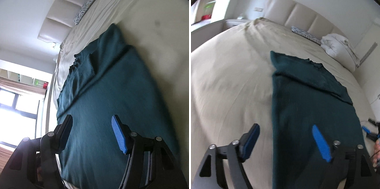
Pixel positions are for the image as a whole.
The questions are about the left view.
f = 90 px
Input: Between the surface at (98, 24) and the surface at (71, 23), what's the distance?
[A] 0.683 m
[B] 1.275 m
Output: [B]
Input: Depth of the surface at (20, 135) from the viewer?
[A] 0.972 m
[B] 0.493 m
[C] 1.917 m
Output: [C]
Input: Is the surface at (85, 52) nearer to the point the photo was taken from than the surface at (158, 35)?
[A] No
[B] Yes
Output: [A]
Input: How far is the surface at (98, 24) from where the picture was taken?
[A] 0.672 m
[B] 0.401 m
Output: [B]
Input: Quick check: how far is the surface at (20, 135) from the surface at (89, 138)?
[A] 8.792 m
[B] 14.759 m
[C] 5.237 m
[D] 3.120 m
Output: [D]
